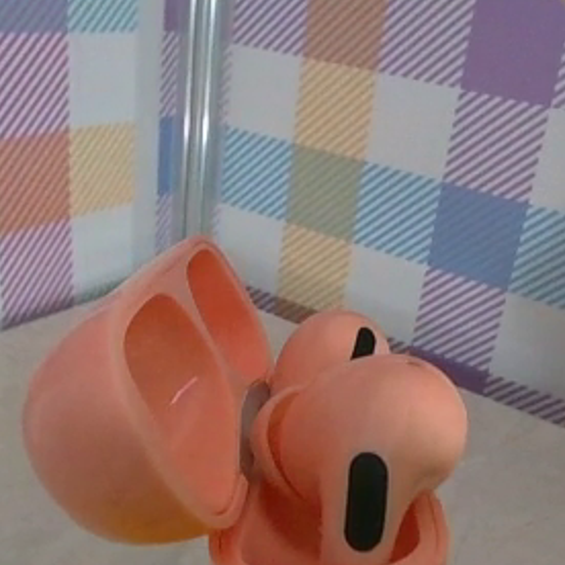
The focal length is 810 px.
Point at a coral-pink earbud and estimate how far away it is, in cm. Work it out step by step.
Pixel: (365, 439)
Endpoints: (297, 499), (461, 403)
Apparent span = sqrt((461 - 297)^2 + (499 - 403)^2) = 190 px
Actual span ≈ 1.7 cm
Distance from the camera = focal length * actual span / apparent span = 810 * 1.7 / 190 = 7.2 cm
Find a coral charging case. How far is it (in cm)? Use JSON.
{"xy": [142, 408], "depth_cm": 5.9}
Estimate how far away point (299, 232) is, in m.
0.889
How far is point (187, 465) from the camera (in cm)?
6.9
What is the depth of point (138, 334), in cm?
7.2
